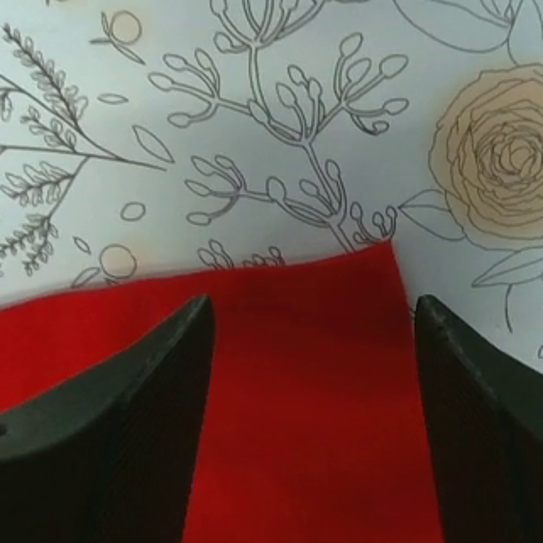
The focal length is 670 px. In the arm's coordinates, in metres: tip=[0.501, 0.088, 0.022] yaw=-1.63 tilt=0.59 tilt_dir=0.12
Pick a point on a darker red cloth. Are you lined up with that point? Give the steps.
Darker red cloth: pixel (312, 520)
Where the gripper would land: (317, 295)
Gap right in the picture ~ -0.001 m
Gap up in the picture ~ -0.064 m
Picture right, in the arm's axes = (cos(yaw), sin(yaw)) = (cos(-1.63), sin(-1.63)) = (-0.059, -0.998)
Picture up, in the arm's axes = (-sin(yaw), cos(yaw)) = (0.998, -0.059)
Move = gap right * picture right + gap up * picture up = -0.001 * (-0.059, -0.998) + (-0.064) * (0.998, -0.059) = (-0.064, 0.005) m
Goal = tip + move = (0.501, 0.088) + (-0.064, 0.005) = (0.437, 0.093) m
Distance to move = sqrt((-0.064)**2 + 0.005**2) = 0.064 m
Lined up (within 0.02 m)? 0.064 >= 0.02, so no
